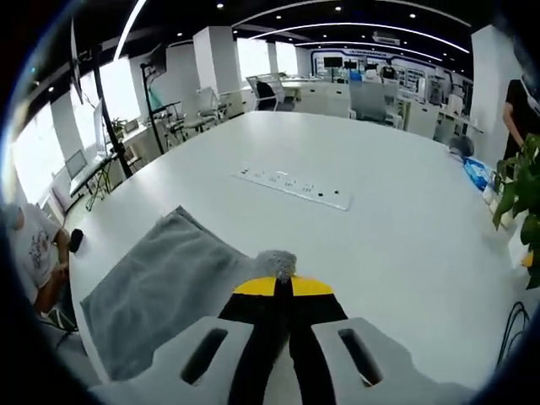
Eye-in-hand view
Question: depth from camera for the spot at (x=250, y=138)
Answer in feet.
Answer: Estimated at 2.0 feet.

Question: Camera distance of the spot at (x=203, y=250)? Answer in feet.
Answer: 0.9 feet from the camera.

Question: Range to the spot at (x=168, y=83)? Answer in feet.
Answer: Depth: 10.2 feet.

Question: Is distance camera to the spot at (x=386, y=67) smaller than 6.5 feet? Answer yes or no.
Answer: No.

